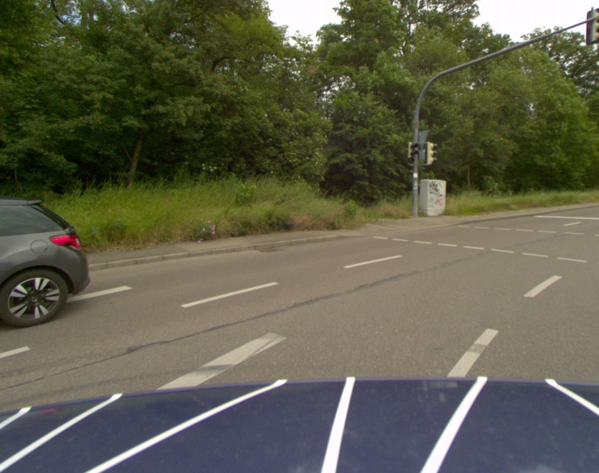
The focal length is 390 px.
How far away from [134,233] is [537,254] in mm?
8994

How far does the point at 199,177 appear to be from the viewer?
14.0m

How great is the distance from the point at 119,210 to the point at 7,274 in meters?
6.21

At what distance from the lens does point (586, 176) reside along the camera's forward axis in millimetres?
33850

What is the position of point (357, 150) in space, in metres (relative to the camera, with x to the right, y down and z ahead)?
(2.90, -4.13, 18.22)

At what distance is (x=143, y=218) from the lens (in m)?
9.92

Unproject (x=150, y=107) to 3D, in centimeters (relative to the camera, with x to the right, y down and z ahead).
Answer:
(-467, -418, 1281)

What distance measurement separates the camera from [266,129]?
1428cm

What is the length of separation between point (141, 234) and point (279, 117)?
742 centimetres

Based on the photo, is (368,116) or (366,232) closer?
(366,232)

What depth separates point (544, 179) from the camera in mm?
32424

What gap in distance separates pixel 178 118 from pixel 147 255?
4.12 metres

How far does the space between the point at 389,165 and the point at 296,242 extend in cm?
1121

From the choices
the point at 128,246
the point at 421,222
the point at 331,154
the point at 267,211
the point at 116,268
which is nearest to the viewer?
the point at 116,268

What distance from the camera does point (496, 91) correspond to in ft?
76.9

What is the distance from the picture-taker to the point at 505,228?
12817mm

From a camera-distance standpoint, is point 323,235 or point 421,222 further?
point 421,222

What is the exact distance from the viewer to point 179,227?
9.77 m

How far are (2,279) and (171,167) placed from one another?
1260cm

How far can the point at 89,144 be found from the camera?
1224cm

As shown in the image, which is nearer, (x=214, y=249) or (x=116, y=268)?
(x=116, y=268)

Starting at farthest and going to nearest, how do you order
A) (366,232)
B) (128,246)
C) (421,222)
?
(421,222)
(366,232)
(128,246)

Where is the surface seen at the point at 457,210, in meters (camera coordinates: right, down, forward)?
(6.94, -1.13, 16.15)
